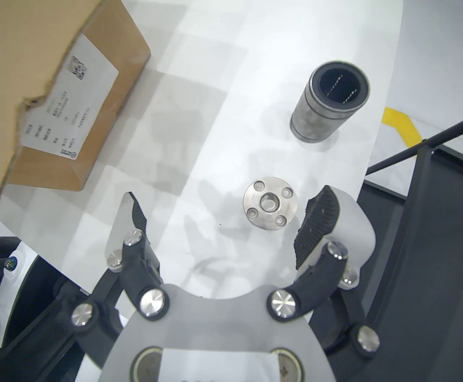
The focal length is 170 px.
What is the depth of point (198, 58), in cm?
24.6
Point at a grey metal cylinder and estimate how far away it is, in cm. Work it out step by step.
Pixel: (336, 89)
Endpoints: (308, 81), (345, 121)
Size in pixels = sqrt((345 - 308)^2 + (121 - 81)^2) = 54 px
True size: about 4.9 cm
Depth = focal length * true size / size in pixels = 170 * 4.9 / 54 = 15.4 cm
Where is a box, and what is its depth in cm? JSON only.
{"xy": [73, 61], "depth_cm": 16.3}
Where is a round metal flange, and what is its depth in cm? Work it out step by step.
Pixel: (269, 200)
Endpoints: (243, 203), (297, 203)
Size in pixels = 297 - 243 = 54 px
True size: about 6.0 cm
Depth = focal length * true size / size in pixels = 170 * 6.0 / 54 = 18.9 cm
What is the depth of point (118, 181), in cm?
23.2
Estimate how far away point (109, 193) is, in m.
0.231
